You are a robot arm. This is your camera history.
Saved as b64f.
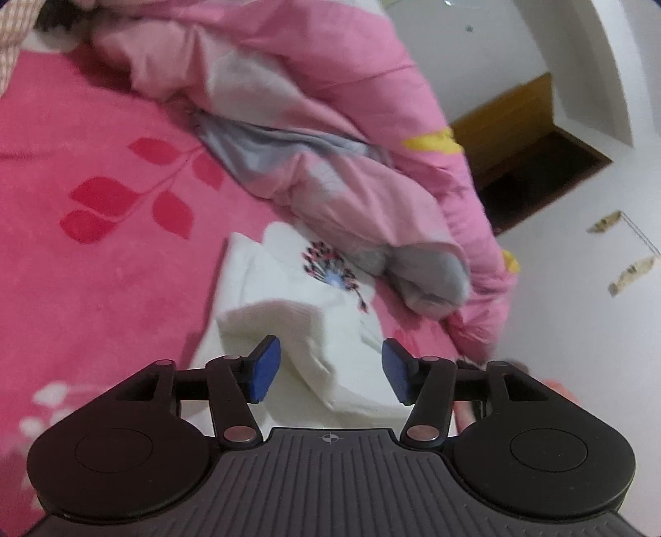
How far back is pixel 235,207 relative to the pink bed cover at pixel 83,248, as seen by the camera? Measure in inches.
6.8
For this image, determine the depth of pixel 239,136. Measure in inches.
12.9
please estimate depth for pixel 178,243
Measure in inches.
9.2
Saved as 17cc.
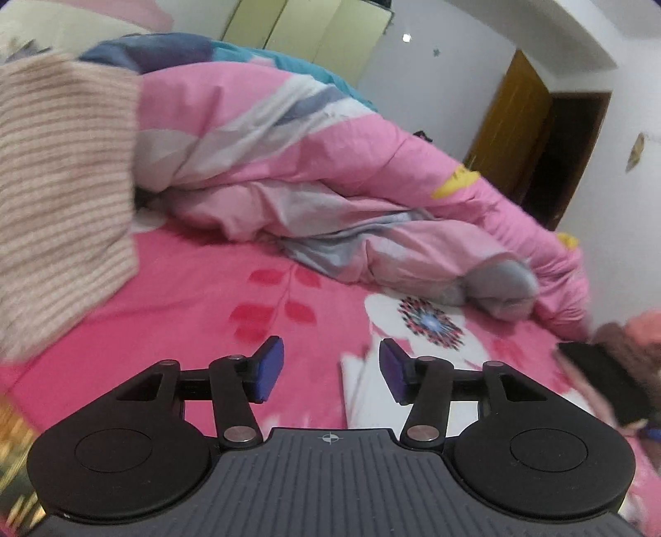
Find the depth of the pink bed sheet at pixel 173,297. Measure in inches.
11.6
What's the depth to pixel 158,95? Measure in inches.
12.0
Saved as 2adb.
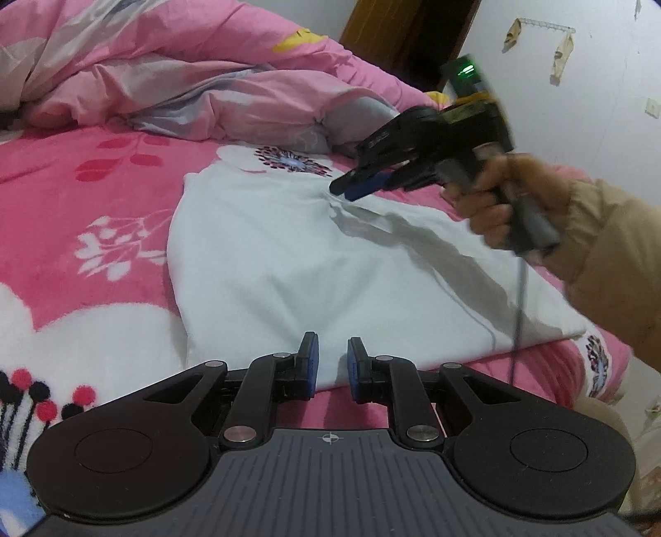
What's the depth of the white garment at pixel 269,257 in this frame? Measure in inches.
7.3
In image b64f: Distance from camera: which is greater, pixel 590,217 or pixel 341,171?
pixel 590,217
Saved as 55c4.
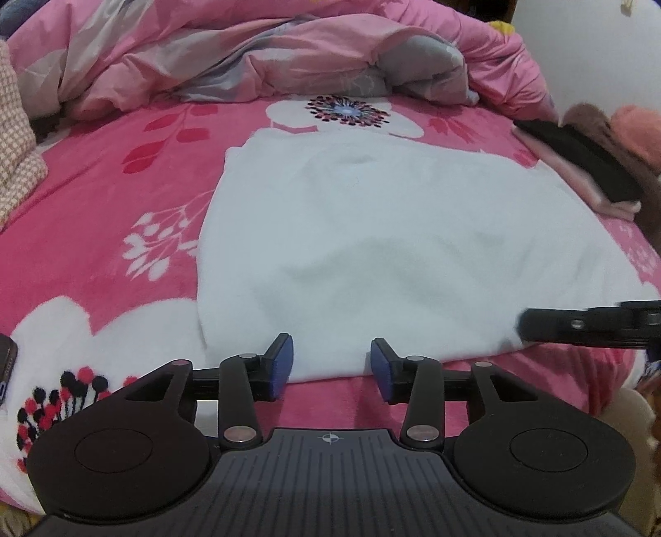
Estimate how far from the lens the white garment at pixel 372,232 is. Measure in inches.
8.0
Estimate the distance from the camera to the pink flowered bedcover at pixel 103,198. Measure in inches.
9.1
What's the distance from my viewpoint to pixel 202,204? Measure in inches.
9.5
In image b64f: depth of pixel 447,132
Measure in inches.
18.3
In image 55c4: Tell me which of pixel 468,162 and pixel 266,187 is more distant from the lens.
pixel 468,162
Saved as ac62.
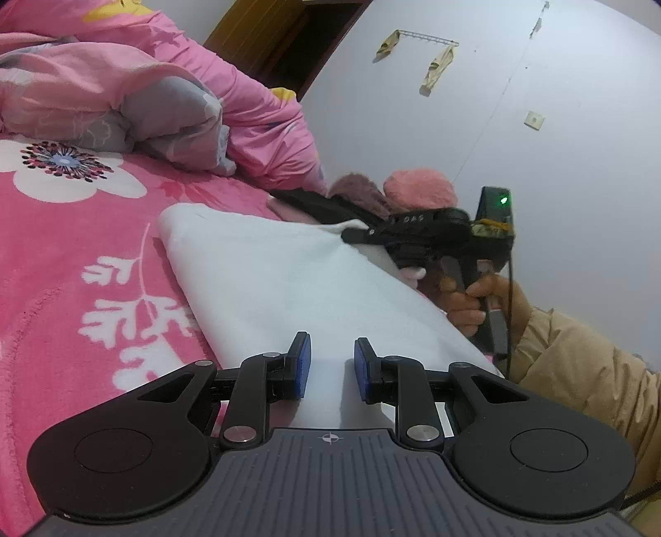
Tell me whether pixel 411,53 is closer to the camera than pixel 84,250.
no
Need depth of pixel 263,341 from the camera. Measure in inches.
5.8
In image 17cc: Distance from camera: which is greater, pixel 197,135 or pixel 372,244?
pixel 372,244
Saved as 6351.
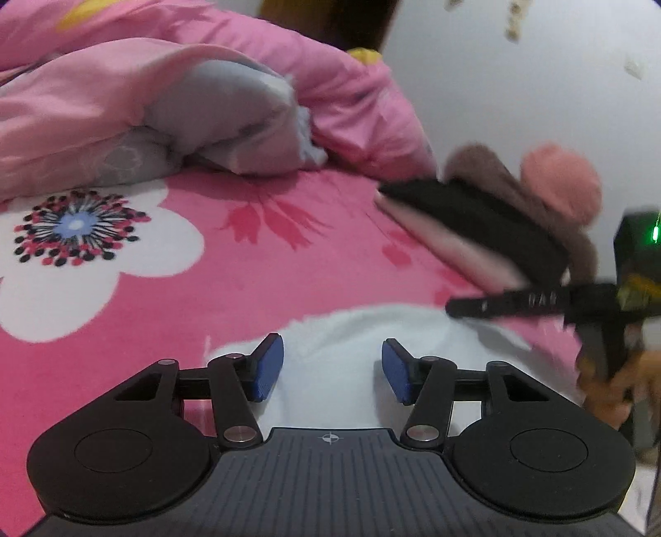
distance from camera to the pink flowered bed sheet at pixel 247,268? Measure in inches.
9.3
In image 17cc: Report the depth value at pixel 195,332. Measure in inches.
10.5
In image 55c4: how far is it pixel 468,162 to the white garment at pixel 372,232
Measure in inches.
9.0
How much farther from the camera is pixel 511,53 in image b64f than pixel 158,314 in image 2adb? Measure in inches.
61.7
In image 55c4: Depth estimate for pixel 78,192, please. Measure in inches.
9.2
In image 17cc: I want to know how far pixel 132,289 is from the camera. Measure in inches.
10.7
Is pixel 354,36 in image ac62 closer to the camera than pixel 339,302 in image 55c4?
no
